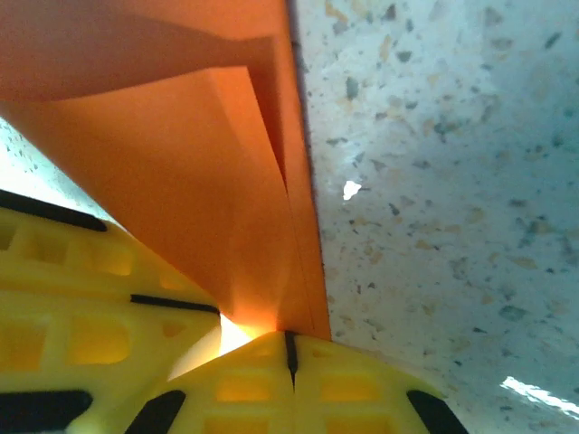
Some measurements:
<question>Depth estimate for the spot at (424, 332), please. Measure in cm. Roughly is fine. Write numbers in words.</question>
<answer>seven centimetres</answer>
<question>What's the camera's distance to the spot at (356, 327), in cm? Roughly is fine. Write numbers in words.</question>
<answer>eight centimetres</answer>
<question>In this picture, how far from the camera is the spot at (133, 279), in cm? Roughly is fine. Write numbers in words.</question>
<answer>eight centimetres</answer>
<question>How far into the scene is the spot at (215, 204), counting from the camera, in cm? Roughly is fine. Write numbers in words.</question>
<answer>eight centimetres</answer>
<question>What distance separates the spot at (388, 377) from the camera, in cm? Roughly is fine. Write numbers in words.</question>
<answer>seven centimetres</answer>
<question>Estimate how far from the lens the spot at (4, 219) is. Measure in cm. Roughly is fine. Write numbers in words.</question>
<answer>seven centimetres</answer>
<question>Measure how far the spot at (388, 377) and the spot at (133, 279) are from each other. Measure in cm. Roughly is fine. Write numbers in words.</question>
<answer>six centimetres</answer>
